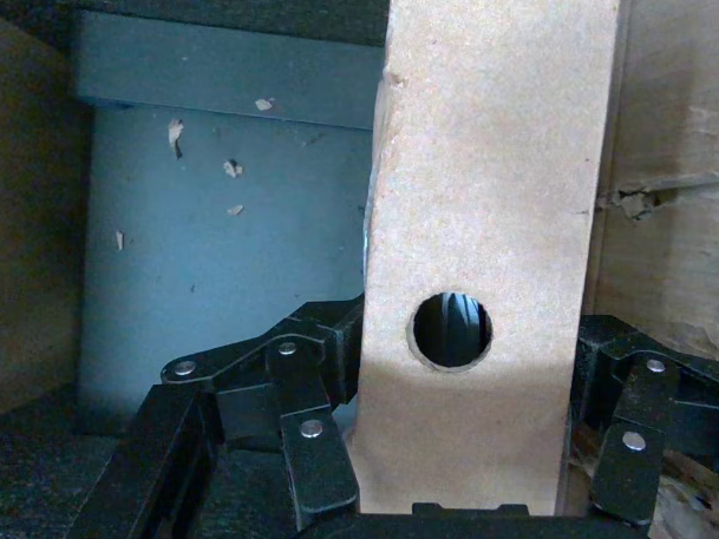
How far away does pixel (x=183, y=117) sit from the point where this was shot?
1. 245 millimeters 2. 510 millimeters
1. 245 millimeters

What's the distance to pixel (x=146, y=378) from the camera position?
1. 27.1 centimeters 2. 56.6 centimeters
1. 27.1 centimeters

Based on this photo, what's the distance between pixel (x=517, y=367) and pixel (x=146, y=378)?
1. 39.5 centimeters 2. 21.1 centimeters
2. 21.1 centimeters

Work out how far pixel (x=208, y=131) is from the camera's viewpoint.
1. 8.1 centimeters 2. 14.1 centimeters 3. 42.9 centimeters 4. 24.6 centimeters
4. 24.6 centimeters

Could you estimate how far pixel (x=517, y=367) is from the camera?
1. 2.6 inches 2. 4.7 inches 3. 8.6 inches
2. 4.7 inches

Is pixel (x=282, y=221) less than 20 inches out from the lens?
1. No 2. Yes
2. Yes

